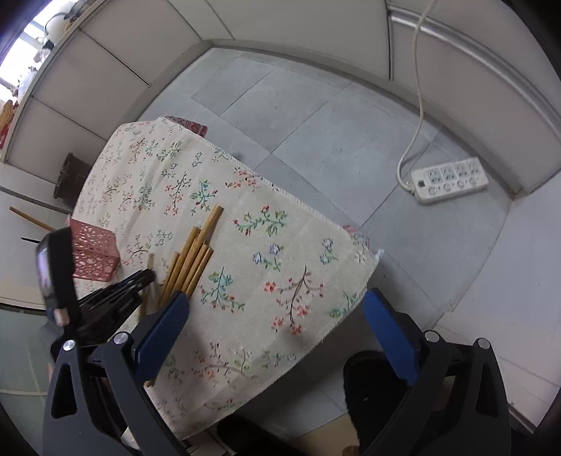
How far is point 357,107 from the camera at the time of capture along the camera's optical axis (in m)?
0.490

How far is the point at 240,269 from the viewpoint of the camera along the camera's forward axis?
0.204 m

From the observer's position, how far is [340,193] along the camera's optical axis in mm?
460

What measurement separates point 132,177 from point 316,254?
36.0cm

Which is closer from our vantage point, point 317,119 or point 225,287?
point 225,287

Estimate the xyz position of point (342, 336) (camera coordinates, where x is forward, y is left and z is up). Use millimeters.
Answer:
(392, -134, -214)

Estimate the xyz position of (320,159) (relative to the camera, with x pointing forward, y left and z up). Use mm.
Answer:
(495, -107, 176)

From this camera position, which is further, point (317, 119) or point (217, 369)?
point (317, 119)

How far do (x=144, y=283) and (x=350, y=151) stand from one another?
49.2 cm

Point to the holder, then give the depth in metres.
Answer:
[93, 254], 0.243 metres

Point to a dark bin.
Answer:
(72, 174)

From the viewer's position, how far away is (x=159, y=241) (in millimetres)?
256

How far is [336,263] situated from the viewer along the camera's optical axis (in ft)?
0.580

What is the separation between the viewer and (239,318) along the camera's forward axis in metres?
0.194

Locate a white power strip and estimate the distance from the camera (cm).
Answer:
(451, 179), 34.2 cm

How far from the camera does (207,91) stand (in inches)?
29.52

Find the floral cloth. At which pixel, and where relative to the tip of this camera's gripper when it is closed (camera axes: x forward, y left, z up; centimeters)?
[281, 253], offset (6.4, -0.3, 1.8)

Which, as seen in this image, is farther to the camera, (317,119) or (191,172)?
(317,119)

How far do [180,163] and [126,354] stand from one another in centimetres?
27.2

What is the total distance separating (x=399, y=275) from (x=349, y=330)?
0.152 metres

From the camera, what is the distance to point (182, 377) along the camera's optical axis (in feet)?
0.659
